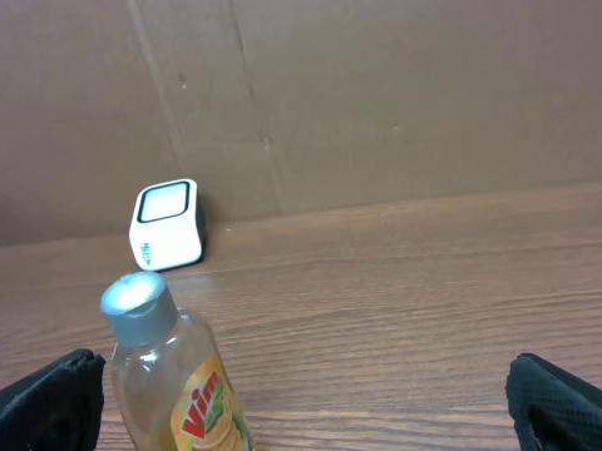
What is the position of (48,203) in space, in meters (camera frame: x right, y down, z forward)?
(-0.451, -0.040, 0.737)

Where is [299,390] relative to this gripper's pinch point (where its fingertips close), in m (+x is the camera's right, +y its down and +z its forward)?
(-0.004, 0.100, 0.236)

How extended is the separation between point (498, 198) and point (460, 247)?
145 mm

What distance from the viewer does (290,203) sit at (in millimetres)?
653

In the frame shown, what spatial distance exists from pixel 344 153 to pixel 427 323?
0.31 m

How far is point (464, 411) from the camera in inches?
11.14

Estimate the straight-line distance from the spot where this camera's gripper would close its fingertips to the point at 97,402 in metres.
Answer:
0.05

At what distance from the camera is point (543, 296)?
36.9 centimetres

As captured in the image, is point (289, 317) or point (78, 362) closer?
point (78, 362)

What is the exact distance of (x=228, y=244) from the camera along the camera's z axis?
0.60 metres

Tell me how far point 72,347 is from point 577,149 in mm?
674

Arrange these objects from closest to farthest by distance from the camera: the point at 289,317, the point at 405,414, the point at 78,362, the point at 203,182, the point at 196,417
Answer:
1. the point at 78,362
2. the point at 196,417
3. the point at 405,414
4. the point at 289,317
5. the point at 203,182

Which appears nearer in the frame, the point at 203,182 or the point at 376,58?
the point at 376,58

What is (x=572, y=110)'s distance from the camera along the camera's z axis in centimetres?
51.7

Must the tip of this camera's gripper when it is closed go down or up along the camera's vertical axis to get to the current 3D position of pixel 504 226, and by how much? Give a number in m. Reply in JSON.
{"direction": "up", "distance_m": 0.034}

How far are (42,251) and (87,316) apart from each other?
310 mm

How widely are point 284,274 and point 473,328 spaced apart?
22.5cm

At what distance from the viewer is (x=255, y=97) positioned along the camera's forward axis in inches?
22.99

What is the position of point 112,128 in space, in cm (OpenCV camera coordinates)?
(-29.6, -15.3, 64.6)

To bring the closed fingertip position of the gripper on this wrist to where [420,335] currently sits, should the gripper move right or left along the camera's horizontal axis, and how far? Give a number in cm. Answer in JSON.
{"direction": "right", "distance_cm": 10.4}

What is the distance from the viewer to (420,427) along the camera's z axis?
0.913 feet

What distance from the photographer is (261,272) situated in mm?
510

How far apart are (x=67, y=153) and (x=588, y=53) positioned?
0.78m

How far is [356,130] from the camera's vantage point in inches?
22.87

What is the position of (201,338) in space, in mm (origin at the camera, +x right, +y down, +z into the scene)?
(-52, 60, 217)

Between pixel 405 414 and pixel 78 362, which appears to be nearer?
pixel 78 362

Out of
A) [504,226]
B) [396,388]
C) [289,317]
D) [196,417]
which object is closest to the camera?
[196,417]
